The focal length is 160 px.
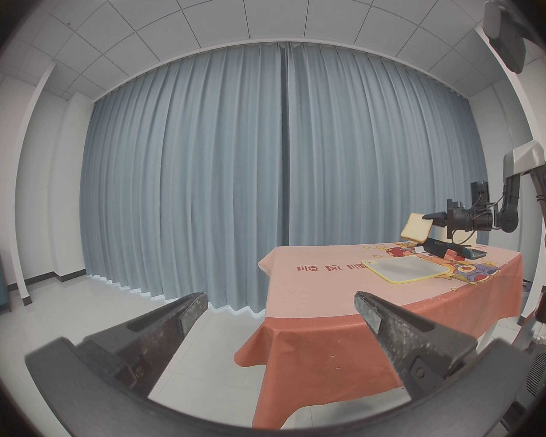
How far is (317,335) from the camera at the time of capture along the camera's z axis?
214mm

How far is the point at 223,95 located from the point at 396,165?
177.1 centimetres

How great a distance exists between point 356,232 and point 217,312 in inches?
56.23

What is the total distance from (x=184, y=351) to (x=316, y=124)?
2.027 m

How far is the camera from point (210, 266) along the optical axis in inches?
51.53

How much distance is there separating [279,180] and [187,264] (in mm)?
1115

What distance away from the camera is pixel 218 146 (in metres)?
1.282

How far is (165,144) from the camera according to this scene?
4.223 feet

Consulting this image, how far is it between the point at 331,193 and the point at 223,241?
0.995 m

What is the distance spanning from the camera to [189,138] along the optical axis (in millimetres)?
1283

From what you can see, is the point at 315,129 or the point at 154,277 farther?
the point at 154,277

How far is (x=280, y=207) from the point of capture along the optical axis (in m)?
1.258

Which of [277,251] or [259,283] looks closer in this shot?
[277,251]

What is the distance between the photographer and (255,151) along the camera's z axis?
124.6 centimetres

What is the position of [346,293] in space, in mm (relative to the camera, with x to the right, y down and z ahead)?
(163, 168, 315)

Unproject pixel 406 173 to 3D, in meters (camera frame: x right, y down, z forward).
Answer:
(1.297, -0.437, 1.230)

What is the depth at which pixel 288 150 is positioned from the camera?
1250 mm

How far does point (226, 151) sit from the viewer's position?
1.281 m

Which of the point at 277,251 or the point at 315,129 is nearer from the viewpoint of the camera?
the point at 277,251

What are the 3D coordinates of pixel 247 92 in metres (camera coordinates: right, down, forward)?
(-0.246, -1.196, 1.261)

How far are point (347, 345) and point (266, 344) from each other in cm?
13.9
